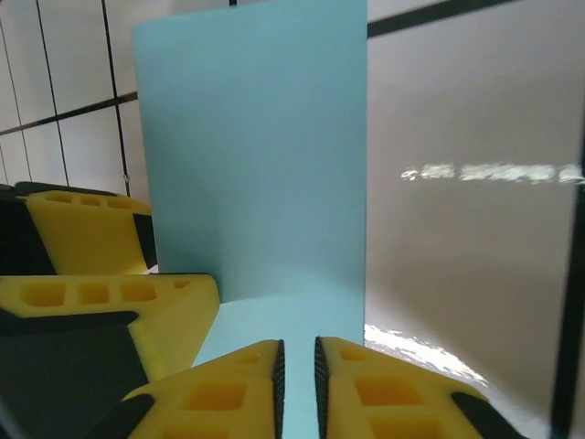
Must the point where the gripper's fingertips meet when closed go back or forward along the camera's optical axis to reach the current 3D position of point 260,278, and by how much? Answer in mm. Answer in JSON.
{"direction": "forward", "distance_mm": 37}

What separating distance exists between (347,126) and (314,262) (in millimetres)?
43

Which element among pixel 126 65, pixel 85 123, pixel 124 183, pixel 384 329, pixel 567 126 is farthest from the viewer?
pixel 85 123

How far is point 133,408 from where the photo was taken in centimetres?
6.0

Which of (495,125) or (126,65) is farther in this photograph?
(126,65)

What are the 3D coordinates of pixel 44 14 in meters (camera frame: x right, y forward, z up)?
(-0.163, 0.235, 0.137)

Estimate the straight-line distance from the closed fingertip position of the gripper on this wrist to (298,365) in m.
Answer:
0.042

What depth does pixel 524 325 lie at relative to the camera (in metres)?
0.080

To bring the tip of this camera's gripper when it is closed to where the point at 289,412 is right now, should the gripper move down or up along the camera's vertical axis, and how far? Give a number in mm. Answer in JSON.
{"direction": "down", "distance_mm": 39}

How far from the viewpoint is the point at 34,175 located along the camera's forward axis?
1.052ft

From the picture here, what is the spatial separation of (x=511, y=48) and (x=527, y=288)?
0.051 m

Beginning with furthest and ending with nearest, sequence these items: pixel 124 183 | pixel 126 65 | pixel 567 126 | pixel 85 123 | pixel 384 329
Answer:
pixel 85 123, pixel 124 183, pixel 126 65, pixel 384 329, pixel 567 126

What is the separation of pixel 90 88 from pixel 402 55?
0.192m

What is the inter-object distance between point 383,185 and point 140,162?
0.137 metres

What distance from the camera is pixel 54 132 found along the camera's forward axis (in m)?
0.265

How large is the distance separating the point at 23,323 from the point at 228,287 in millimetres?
66

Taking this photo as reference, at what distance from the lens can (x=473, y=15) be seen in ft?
0.249

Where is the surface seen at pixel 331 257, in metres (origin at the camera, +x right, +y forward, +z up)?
(0.012, 0.113, -0.011)

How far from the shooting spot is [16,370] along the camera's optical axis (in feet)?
0.269

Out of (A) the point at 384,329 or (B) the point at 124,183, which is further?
(B) the point at 124,183

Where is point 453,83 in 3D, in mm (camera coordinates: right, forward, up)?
(37, 81, 32)

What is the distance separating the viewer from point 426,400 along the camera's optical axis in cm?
6.1

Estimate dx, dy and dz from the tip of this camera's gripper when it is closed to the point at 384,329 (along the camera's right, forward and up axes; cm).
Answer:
(2.5, 1.3, 0.3)

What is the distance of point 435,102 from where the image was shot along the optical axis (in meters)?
0.084

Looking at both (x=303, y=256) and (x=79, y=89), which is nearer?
(x=303, y=256)

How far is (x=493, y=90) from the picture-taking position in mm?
76

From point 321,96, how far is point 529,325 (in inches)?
3.07
